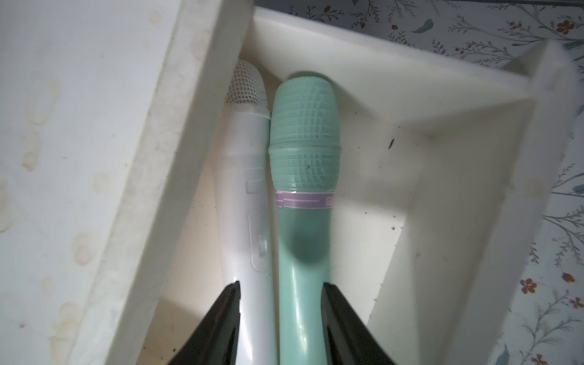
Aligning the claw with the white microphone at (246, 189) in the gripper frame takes 1 in to the left and 1 in up.
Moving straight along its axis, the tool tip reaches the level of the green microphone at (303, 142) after 2 in.
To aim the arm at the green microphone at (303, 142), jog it 0 in to the right and 2 in up.
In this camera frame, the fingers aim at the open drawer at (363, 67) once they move up.
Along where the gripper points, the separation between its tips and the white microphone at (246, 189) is 2 in.
